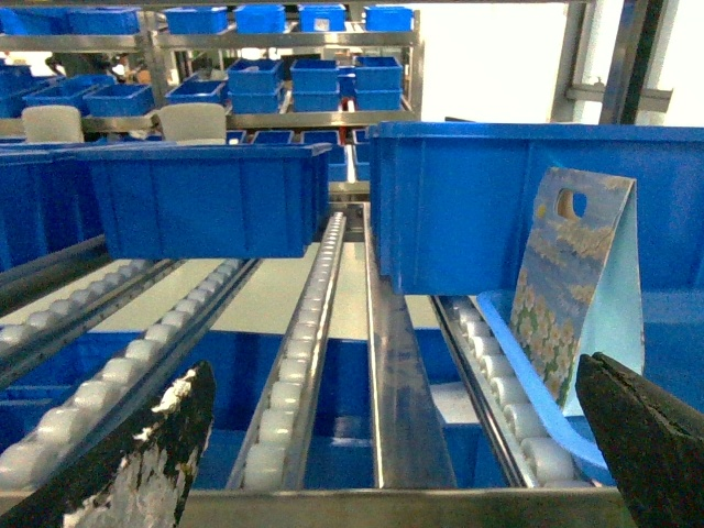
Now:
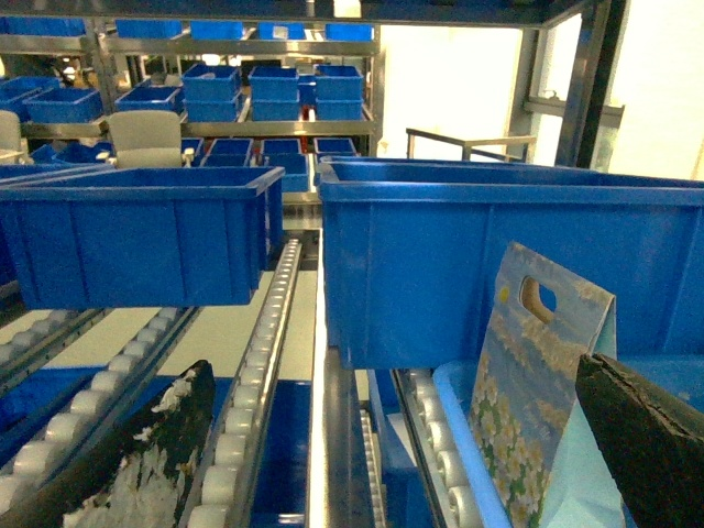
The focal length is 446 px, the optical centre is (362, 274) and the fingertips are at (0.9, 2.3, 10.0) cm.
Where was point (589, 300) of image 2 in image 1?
[614, 189]
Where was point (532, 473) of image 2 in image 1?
[564, 348]
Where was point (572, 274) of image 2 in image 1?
[600, 174]
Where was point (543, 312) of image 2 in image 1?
[576, 217]
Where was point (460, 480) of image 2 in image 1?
[501, 372]
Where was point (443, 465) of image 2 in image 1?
[485, 366]
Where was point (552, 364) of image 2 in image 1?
[582, 252]
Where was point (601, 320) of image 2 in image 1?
[623, 201]
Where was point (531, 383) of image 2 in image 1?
[564, 275]
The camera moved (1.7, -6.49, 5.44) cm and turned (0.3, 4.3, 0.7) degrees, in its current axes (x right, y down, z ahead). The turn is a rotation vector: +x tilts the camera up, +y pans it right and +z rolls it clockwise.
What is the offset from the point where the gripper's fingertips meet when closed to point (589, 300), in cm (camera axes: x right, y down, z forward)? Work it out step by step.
Match in image 1: (614, 189)
Lens distortion: small
Without the rotation = (614, 189) rotated by (-0.3, -4.3, -0.7) degrees = (570, 192)
Shift in y = 192 - 300 = -108 px
Pixels from centre = 192 - 274 = -82 px
Depth = (focal length * move down - pixels from centre * move ahead) / shift = (446 * (-6.49) - (-82) * 5.44) / (-108) = (-2894.54 - (-446.08)) / (-108) = -2448.46 / (-108) = 22.7 cm
Right of the camera = (x - centre x) * depth / focal length = (589 - 362) * 22.7 / 446 = 11.6 cm
Down from the camera = (y - centre y) * depth / focal length = (300 - 274) * 22.7 / 446 = 1.3 cm
Offset = (right, down, depth) - fingertips = (11.6, 1.3, 22.7) - (0.9, 2.3, 10.0) = (10.7, -1.0, 12.7) cm
Would closing now pinch that exact spot? no
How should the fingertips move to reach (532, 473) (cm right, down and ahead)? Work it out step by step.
Match in image 1: (564, 348)
Lens distortion: small
Without the rotation = (564, 348) rotated by (-0.3, -4.3, -0.7) degrees = (526, 346)
Shift in y = 346 - 473 = -127 px
Pixels from centre = 346 - 274 = 72 px
Depth = (focal length * move down - pixels from centre * move ahead) / shift = (446 * (-6.49) - 72 * 5.44) / (-127) = (-2894.54 - 391.68) / (-127) = -3286.22 / (-127) = 25.9 cm
Right of the camera: about 10.0 cm
Down from the camera: about 11.7 cm
Offset = (right, down, depth) - fingertips = (10.0, 11.7, 25.9) - (0.9, 2.3, 10.0) = (9.1, 9.4, 15.9) cm
Would closing now pinch that exact spot? no
